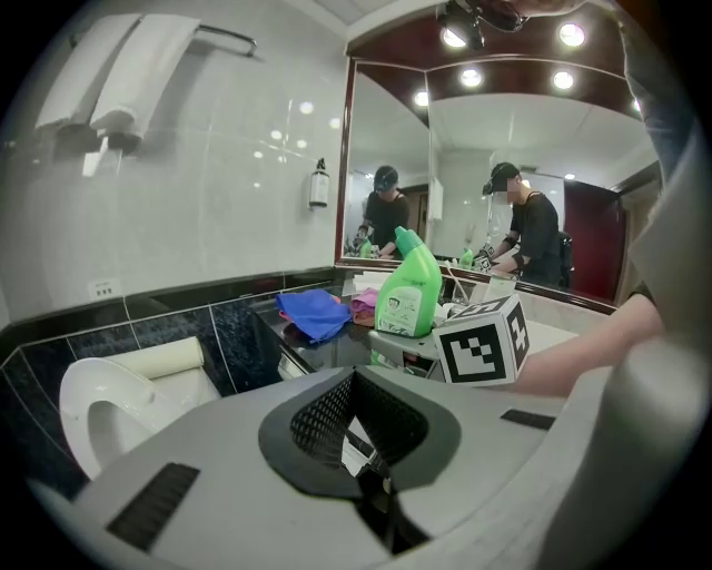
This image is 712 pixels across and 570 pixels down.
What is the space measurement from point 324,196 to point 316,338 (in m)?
0.436

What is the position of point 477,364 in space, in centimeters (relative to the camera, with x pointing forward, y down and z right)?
(11.6, 7.2, 10.7)

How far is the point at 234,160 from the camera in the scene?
13.54 inches

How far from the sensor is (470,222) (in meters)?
1.560

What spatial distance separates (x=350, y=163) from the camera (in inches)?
23.87

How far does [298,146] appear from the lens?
1.520 feet

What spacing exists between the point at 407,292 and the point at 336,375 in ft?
0.486

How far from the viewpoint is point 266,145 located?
39.1 cm

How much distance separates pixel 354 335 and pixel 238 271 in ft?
1.212

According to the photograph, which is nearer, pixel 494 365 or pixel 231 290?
pixel 494 365

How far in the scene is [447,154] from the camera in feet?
4.881

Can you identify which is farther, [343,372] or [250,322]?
[250,322]

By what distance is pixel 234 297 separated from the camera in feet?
1.428

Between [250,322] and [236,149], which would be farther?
[250,322]

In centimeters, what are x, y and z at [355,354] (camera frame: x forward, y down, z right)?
(32.1, 14.8, 0.7)

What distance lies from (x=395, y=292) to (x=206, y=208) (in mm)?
483

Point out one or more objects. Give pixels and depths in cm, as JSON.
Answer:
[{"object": "bottle", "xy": [408, 288], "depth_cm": 20.9}]

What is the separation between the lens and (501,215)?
1.398m
